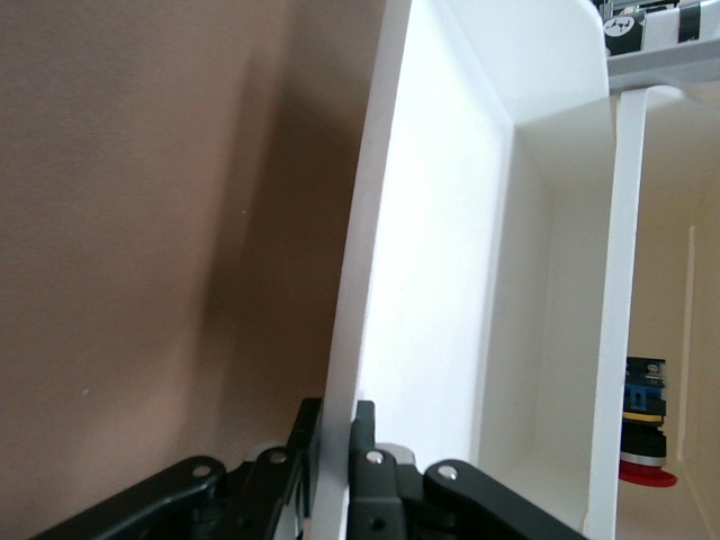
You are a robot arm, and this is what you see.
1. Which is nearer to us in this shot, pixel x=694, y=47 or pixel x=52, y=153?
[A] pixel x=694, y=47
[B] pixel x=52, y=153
[B]
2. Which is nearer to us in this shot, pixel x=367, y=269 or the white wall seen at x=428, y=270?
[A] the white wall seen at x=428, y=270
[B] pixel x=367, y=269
[B]
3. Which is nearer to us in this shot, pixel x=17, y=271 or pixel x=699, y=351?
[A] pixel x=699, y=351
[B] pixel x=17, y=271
[B]
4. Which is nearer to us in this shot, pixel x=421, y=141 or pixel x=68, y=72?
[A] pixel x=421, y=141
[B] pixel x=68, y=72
[B]
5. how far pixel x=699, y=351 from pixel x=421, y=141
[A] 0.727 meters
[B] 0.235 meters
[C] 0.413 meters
[C]
